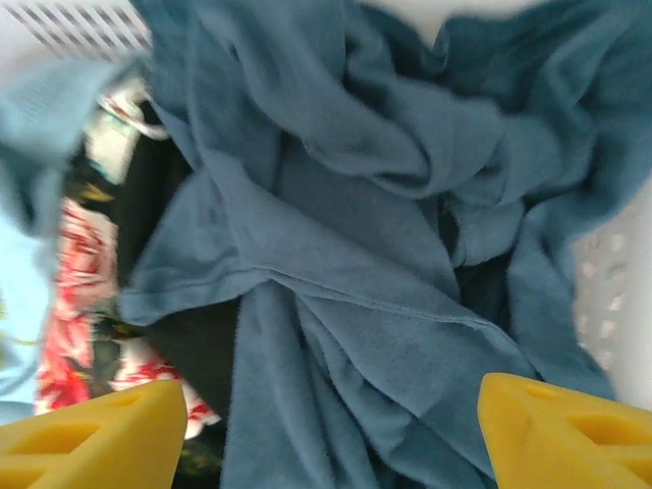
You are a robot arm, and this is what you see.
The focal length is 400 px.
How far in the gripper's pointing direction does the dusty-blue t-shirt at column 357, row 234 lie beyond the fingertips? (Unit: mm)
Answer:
about 77 mm
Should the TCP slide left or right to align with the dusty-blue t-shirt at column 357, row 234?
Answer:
right
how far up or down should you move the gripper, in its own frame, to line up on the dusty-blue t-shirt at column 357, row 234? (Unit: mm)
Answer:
up by 7 mm
